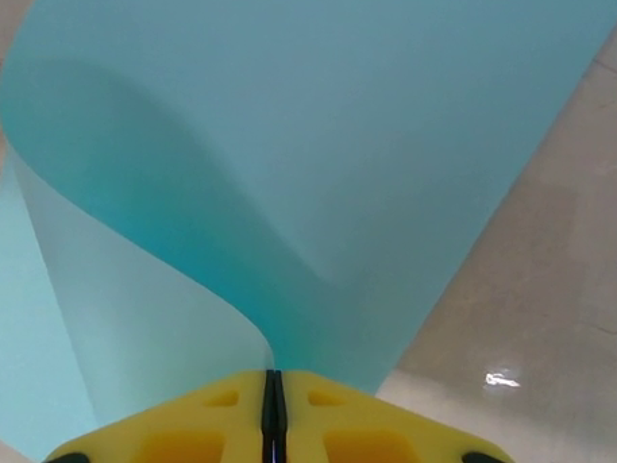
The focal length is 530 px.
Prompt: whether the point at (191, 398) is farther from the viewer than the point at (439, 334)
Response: No.

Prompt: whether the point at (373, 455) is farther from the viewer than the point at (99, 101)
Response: No.

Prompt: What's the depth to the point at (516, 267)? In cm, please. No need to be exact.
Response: 10

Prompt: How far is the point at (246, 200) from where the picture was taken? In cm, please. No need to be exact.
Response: 10

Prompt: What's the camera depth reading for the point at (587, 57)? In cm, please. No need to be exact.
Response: 8

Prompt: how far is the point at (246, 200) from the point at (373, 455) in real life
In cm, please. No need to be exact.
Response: 5

